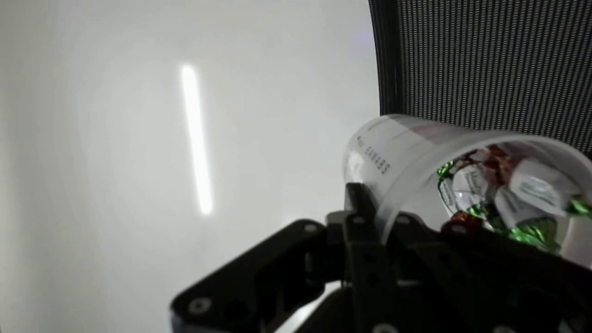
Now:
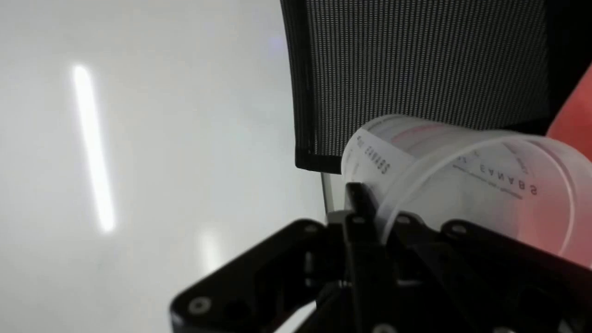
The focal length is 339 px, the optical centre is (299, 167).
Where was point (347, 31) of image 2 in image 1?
[443, 37]
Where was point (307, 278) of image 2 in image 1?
on the gripper
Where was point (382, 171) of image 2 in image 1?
moved
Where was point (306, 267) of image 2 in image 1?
on the gripper
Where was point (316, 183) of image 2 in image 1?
hidden
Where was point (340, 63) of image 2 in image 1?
[433, 70]
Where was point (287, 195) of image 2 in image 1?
hidden
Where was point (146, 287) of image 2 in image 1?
hidden
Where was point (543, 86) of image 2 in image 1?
out of view
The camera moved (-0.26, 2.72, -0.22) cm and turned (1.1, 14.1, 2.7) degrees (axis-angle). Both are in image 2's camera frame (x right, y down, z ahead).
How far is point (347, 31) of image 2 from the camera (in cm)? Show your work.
In image 1: (443, 37)
Lens distortion: small
Corrected for the turn = (443, 37) rotated by (-1.1, -14.1, -2.7) degrees = (346, 48)
Parallax in y = 48 - 31 = 17 px
Pixels from centre = 48 - 167 = -119 px
Depth = (focal length * move down - pixels from centre * move ahead) / parallax = (339 * 2.72 - (-119) * (-0.22)) / 17 = (922.08 - 26.18) / 17 = 895.9 / 17 = 52.7 cm
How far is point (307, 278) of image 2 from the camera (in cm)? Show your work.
In image 1: it moves with the camera, so can't triangulate
Estimated depth ~ 12.3 cm
